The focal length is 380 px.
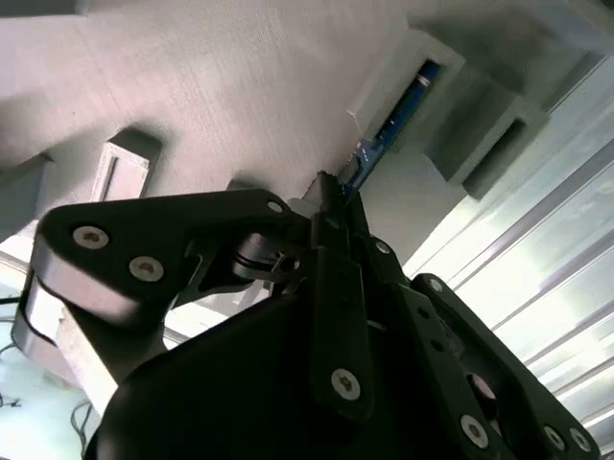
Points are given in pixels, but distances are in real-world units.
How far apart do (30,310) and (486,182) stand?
13.7cm

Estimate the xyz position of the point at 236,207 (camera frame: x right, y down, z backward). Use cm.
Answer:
(-2.0, -0.5, -10.8)

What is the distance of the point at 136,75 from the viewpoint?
0.454 feet

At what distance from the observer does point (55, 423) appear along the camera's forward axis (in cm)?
155.0

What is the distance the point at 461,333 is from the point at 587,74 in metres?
0.110

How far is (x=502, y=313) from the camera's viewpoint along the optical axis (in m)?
0.205

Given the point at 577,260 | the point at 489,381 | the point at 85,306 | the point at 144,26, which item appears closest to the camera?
the point at 85,306

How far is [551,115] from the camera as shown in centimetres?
14.8

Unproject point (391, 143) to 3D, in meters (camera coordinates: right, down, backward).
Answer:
(0.030, -0.029, -0.134)

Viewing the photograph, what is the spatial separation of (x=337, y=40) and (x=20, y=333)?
125mm

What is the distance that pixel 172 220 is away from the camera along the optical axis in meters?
0.090

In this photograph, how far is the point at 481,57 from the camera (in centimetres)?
13.3

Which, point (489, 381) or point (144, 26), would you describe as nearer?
point (489, 381)

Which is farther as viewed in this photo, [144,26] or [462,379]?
[144,26]

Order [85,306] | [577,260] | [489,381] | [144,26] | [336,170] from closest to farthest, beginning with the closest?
[85,306] → [489,381] → [144,26] → [336,170] → [577,260]

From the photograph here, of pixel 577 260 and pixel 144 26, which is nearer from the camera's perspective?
pixel 144 26

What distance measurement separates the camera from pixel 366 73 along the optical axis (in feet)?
0.449

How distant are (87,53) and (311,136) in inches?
3.38

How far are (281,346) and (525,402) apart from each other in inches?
2.38

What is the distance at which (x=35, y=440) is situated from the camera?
5.295 feet

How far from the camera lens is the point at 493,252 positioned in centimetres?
18.4

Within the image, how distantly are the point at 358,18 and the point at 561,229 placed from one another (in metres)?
0.134

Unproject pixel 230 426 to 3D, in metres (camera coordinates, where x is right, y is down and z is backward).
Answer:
(-0.012, 0.031, -0.058)
